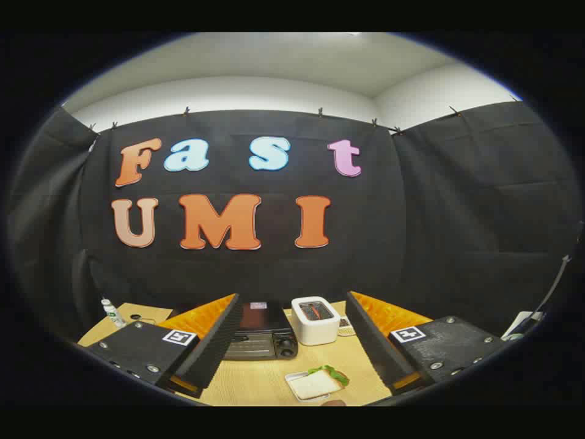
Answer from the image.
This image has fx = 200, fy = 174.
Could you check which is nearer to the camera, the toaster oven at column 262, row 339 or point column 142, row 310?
The closer one is the toaster oven at column 262, row 339.
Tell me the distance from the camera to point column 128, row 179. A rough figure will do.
I'd say 76 cm.
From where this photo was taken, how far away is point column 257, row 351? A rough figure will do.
The camera is 43 cm from point column 257, row 351.
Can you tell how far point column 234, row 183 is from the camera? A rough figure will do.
Point column 234, row 183 sits about 88 cm away.
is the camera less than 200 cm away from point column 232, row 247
yes
